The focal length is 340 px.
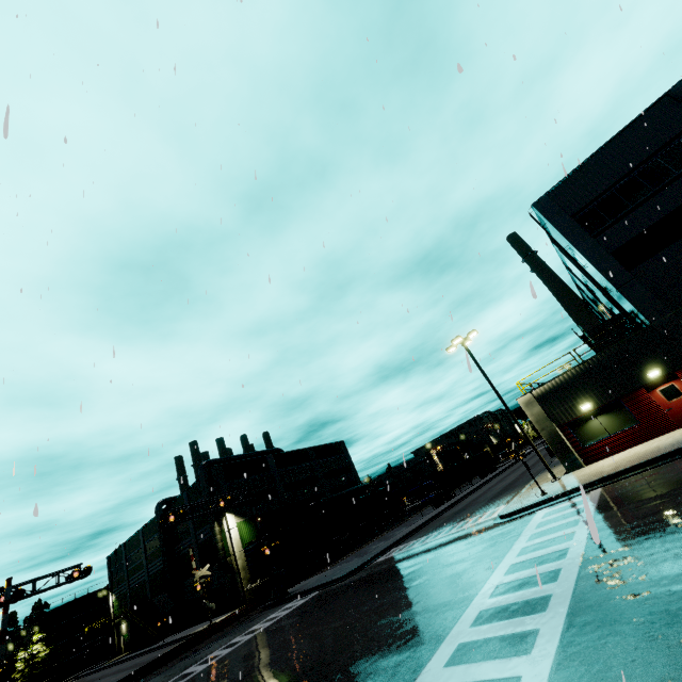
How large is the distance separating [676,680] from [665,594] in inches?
85.9

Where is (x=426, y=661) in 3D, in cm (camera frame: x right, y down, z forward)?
(183, 684, 728)

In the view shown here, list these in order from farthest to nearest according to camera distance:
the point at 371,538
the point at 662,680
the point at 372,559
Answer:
1. the point at 371,538
2. the point at 372,559
3. the point at 662,680

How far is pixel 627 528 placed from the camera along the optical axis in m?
9.08

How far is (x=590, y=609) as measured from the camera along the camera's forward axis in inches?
247

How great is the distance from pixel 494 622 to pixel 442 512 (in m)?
30.0

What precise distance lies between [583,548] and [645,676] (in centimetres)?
567

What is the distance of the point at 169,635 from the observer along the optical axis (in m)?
43.2

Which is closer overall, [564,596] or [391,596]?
[564,596]

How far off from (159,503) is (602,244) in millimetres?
57942

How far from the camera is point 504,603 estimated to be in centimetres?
818

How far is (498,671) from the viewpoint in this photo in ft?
19.0

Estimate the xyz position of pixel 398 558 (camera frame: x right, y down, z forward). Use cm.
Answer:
(354, 1354, 2119)

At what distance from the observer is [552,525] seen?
12.5 metres

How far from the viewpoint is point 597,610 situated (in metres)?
6.16

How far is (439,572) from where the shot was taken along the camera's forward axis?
44.5 feet

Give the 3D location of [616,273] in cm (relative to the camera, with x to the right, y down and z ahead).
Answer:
(1561, -384, 1933)

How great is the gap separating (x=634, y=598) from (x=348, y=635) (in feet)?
29.5

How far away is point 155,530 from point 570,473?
182 feet

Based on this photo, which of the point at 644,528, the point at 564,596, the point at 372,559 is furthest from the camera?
the point at 372,559

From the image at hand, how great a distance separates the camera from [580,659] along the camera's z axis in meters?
5.16

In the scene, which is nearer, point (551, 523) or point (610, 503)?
point (610, 503)

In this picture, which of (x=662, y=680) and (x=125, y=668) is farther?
(x=125, y=668)
